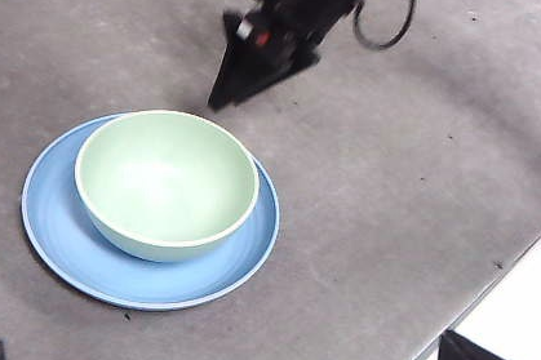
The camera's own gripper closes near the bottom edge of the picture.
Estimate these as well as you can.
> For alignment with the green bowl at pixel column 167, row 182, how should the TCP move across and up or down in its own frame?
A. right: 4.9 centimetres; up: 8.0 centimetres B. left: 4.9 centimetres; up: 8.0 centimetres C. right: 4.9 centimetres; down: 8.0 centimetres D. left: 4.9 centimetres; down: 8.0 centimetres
D
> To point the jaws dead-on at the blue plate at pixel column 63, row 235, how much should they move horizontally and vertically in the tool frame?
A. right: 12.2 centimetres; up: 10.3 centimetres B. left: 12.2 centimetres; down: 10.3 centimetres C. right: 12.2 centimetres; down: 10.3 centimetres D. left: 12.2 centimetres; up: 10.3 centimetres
B
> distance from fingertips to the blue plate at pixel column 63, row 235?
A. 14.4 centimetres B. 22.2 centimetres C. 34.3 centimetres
C
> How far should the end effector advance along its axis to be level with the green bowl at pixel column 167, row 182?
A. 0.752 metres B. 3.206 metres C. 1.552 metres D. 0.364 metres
D
